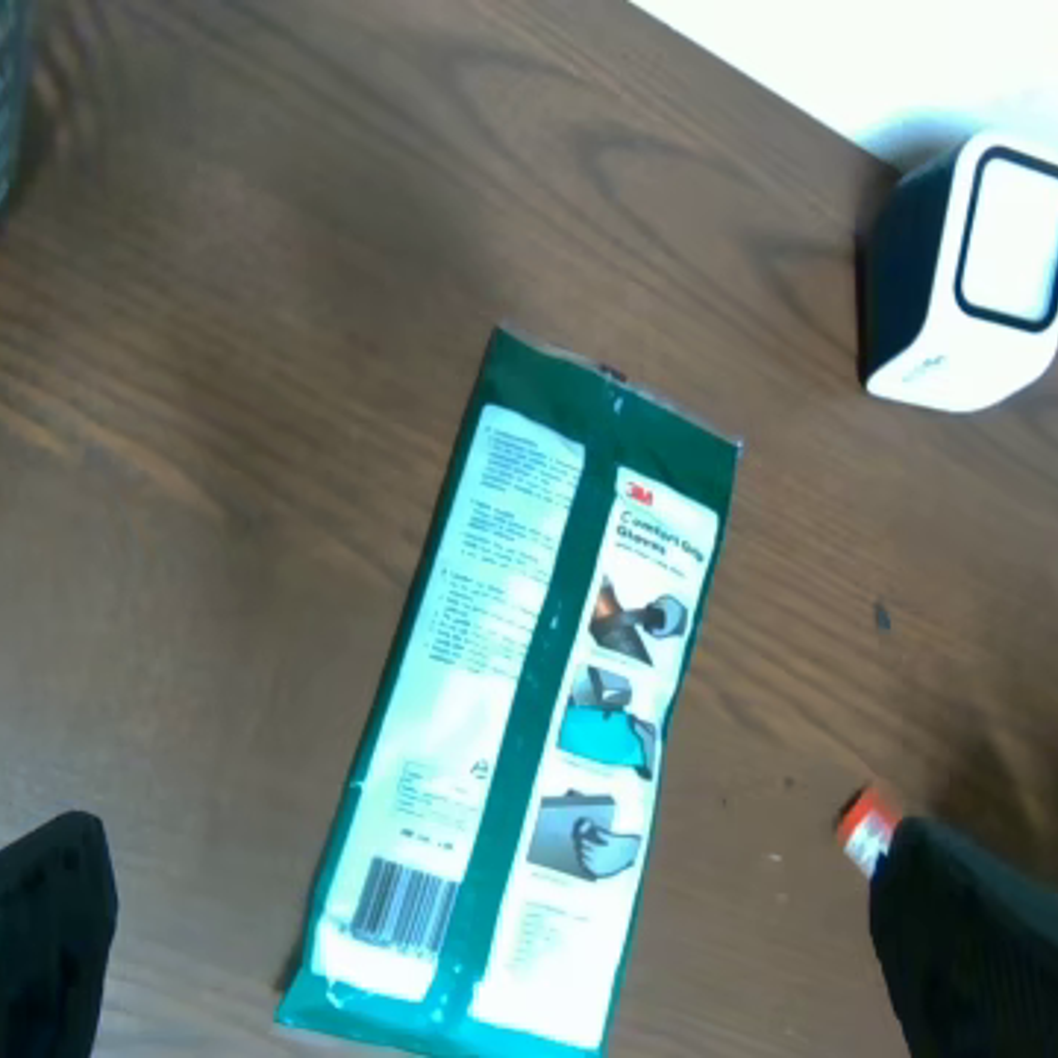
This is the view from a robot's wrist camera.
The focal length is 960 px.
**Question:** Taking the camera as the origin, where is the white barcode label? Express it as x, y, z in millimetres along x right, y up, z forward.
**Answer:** -32, -145, 366

